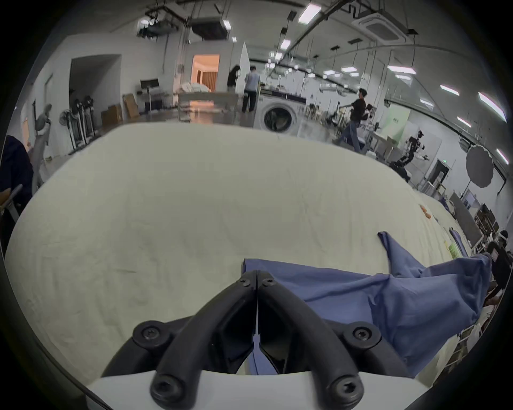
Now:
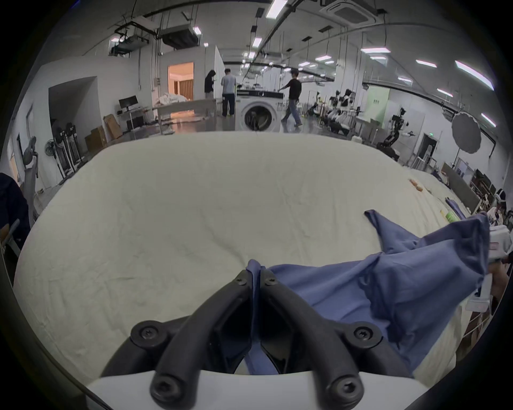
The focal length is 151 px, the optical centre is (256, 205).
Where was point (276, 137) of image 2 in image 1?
[296, 141]
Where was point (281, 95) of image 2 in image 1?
[304, 100]
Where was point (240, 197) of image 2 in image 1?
[258, 199]
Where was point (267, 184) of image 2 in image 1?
[286, 189]
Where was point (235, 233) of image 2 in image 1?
[251, 236]
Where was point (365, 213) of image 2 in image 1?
[379, 234]
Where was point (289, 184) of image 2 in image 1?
[308, 192]
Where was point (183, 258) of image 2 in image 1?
[192, 256]
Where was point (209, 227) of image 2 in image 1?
[224, 226]
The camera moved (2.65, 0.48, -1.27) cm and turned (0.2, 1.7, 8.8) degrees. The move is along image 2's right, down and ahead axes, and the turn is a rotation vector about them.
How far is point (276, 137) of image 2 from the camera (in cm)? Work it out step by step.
Match in image 1: (296, 141)
Lens distortion: small
Without the rotation = (296, 141) rotated by (-0.2, -1.7, -8.8) degrees = (281, 137)
Disparity in x = 281 - 276 = 5 px, too small to triangulate
Estimated depth ~ 68.8 cm
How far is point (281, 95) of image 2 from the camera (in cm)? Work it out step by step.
Match in image 1: (304, 100)
Lens distortion: too large to triangulate
Estimated depth ~ 153.6 cm
